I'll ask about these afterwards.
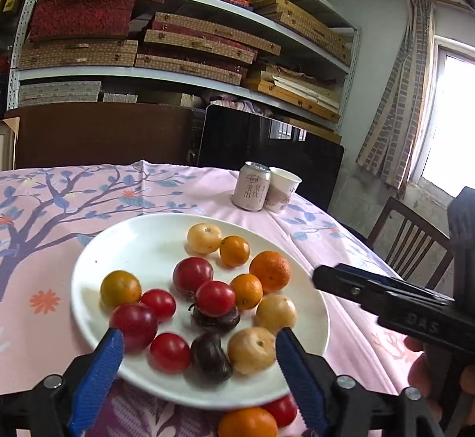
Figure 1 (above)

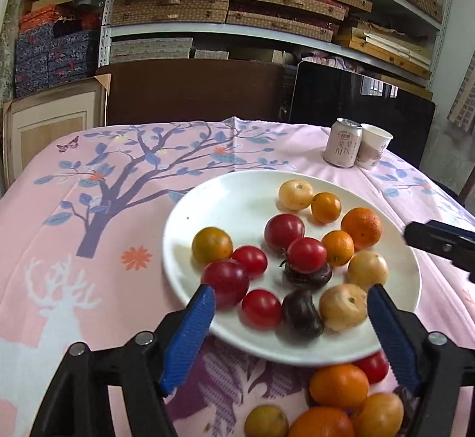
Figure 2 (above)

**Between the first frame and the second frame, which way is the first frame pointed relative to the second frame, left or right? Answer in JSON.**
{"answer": "right"}

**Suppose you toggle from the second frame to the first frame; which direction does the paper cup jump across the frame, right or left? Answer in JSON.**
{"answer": "left"}

